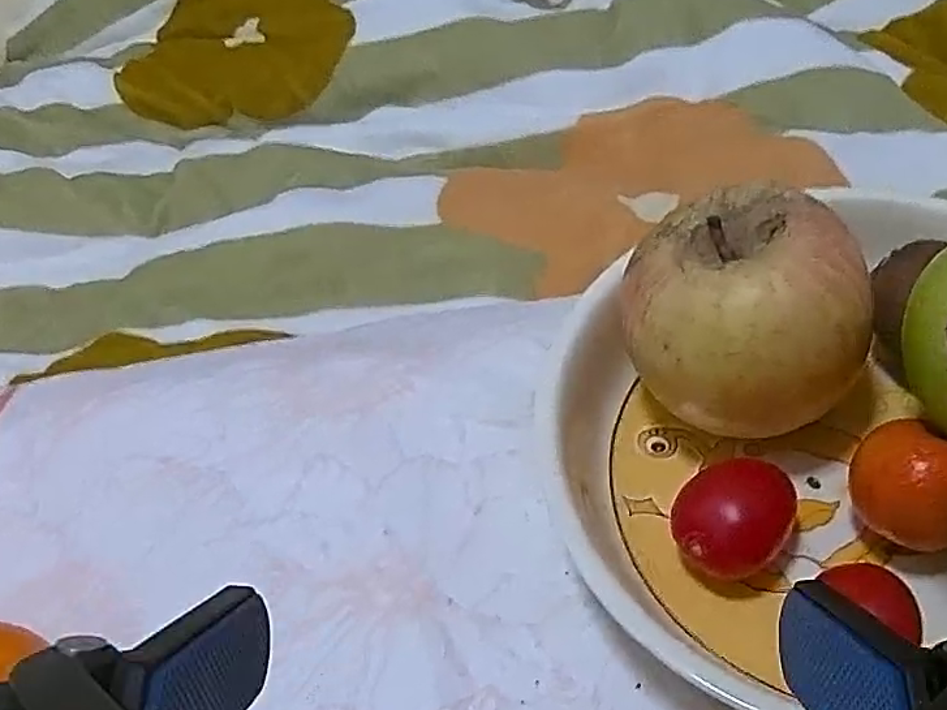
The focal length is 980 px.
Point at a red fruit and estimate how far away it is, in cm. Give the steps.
Location: (731, 519)
Opposite edges: (679, 545), (794, 487)
Span in pixels = √((794 - 679)² + (545 - 487)²) = 129 px
Real span ≈ 3.4 cm
Depth = focal length · real span / span in pixels = 980 · 3.4 / 129 = 25.8 cm
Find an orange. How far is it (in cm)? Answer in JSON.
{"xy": [918, 489], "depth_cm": 23.5}
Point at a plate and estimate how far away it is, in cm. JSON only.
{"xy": [615, 454], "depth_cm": 28.7}
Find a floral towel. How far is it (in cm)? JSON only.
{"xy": [412, 107], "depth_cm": 78.0}
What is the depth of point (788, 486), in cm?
25.1
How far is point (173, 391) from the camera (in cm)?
33.6
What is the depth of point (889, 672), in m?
0.108
